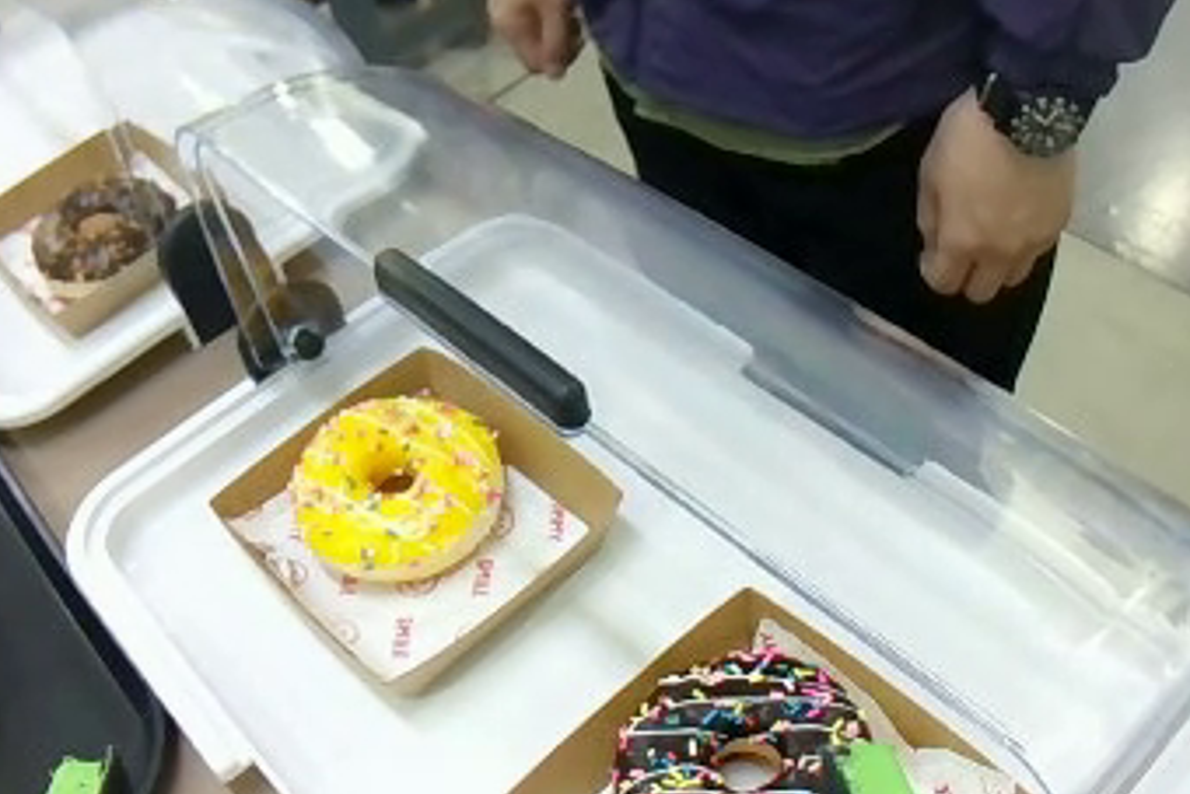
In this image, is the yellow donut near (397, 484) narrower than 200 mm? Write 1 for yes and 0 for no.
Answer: 1
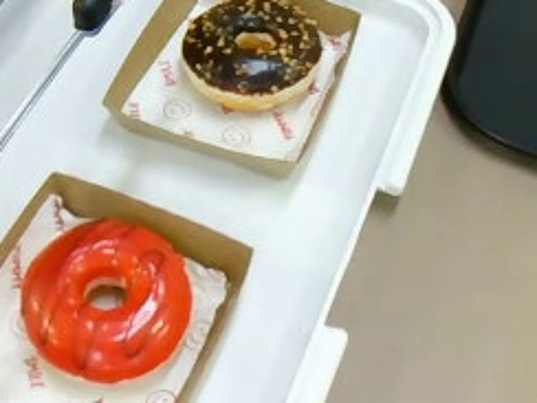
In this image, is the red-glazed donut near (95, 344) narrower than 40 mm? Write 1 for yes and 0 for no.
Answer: 0
